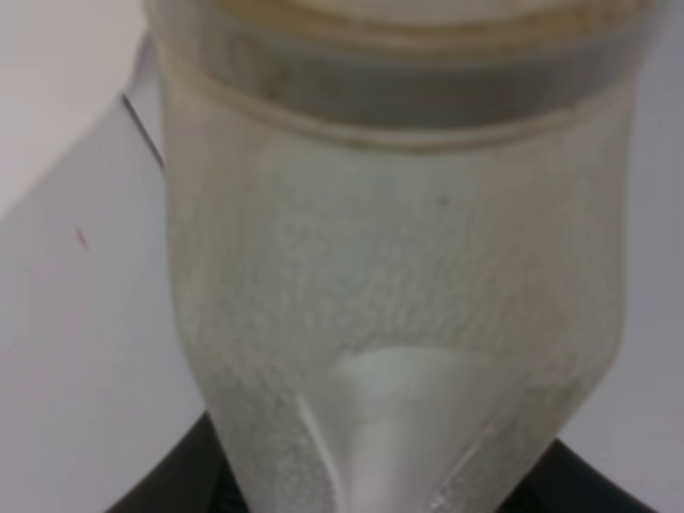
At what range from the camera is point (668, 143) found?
0.959 ft

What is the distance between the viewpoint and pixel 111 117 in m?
0.360

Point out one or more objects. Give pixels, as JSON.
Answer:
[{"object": "drink", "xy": [397, 267]}]

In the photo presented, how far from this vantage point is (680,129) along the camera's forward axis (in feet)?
0.953
